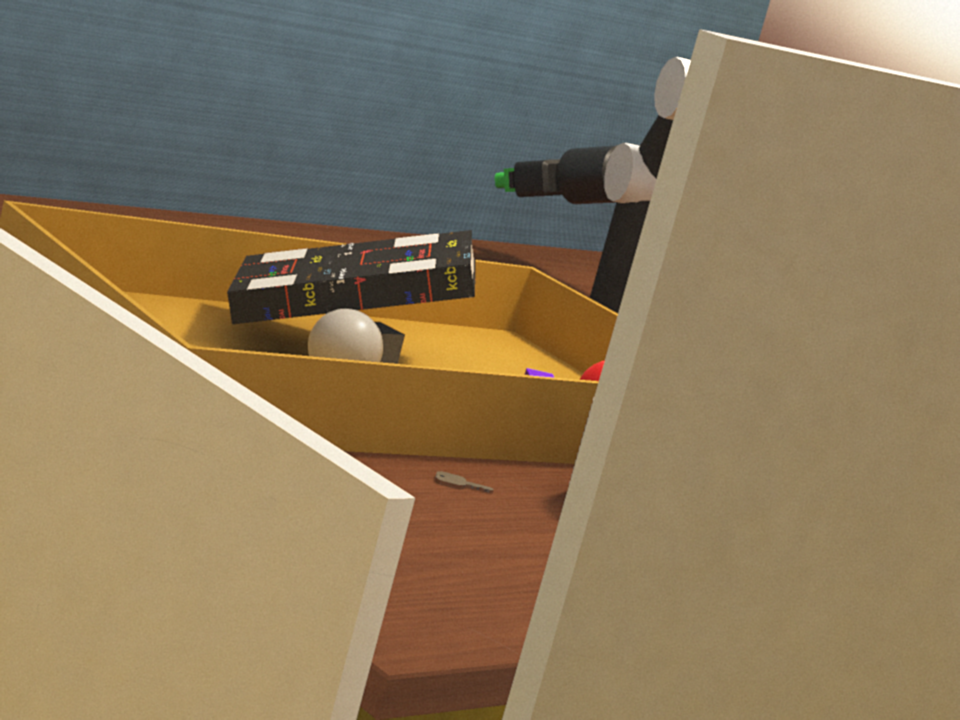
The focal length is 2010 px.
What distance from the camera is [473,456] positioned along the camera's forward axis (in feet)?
5.522

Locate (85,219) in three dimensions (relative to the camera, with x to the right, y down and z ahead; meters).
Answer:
(-0.364, -0.130, 1.855)

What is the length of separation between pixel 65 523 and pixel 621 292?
3.028ft

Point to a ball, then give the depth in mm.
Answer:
[346,337], 1752 mm

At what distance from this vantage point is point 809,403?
1.157 meters

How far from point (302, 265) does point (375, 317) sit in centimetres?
22.0

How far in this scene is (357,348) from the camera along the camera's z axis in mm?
1754

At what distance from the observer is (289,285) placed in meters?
1.787

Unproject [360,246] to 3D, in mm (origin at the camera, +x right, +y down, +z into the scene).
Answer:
(-114, -108, 1910)

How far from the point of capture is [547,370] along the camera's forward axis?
2038 mm

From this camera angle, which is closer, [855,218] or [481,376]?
[855,218]

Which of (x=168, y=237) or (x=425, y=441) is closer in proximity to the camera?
(x=425, y=441)

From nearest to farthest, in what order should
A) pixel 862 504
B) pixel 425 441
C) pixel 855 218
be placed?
pixel 855 218, pixel 862 504, pixel 425 441

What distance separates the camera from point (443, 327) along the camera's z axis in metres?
2.102

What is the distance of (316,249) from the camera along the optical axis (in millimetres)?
1921

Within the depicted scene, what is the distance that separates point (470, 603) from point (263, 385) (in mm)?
289

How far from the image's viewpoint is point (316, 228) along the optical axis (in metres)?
2.445

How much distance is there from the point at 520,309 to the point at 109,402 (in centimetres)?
86.5
